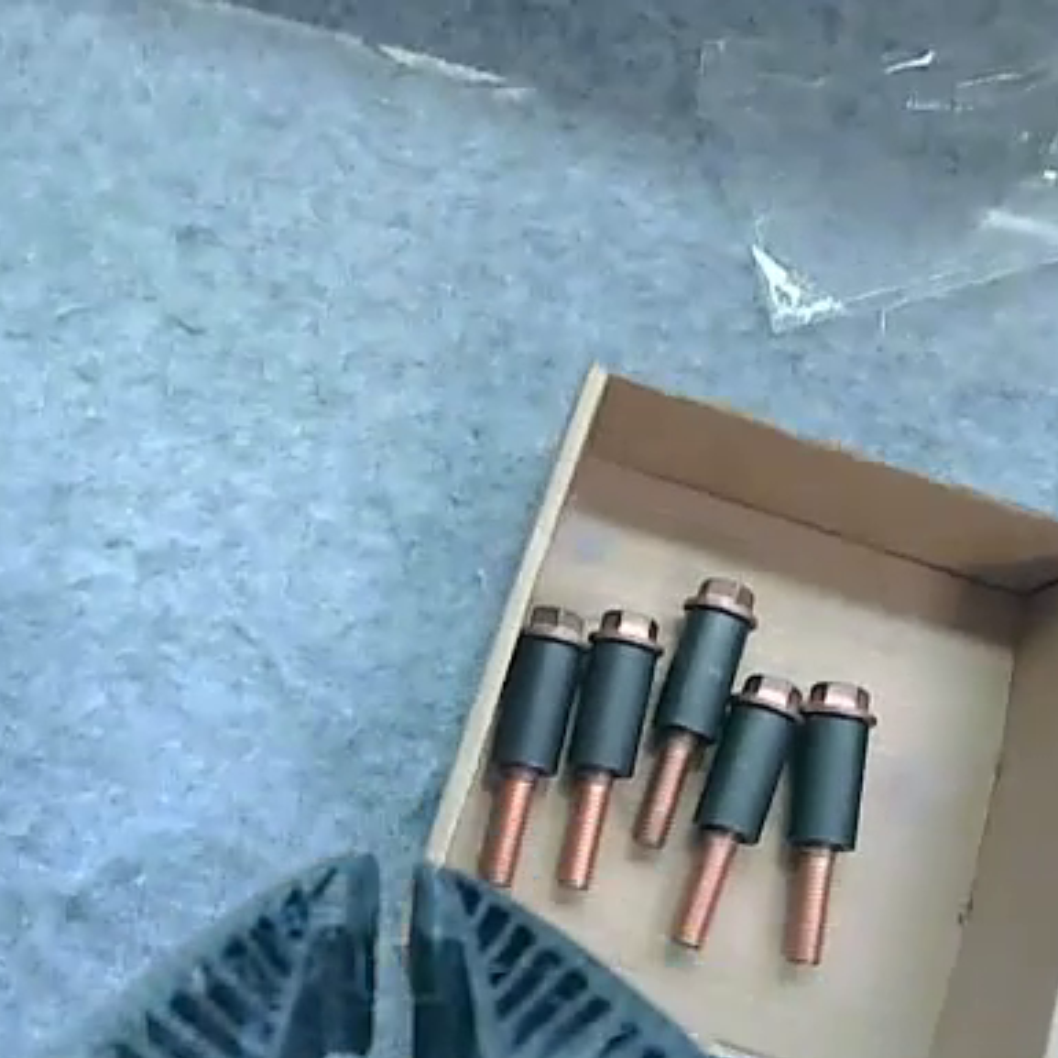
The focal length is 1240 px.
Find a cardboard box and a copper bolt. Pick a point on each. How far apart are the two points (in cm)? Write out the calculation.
Cardboard box: at (985, 616), depth ≈ 35.4 cm
Copper bolt: at (589, 809), depth ≈ 32.0 cm
Gap in the image plane ≈ 12.6 cm
Depth gap = 35.4 - 32.0 = 3.4 cm
Distance = √(gap in the image plane² + depth gap²) = √(12.6² + 3.4²) = 13.1 cm
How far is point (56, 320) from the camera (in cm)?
35.0
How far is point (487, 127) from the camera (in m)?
0.380
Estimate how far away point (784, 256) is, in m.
0.377
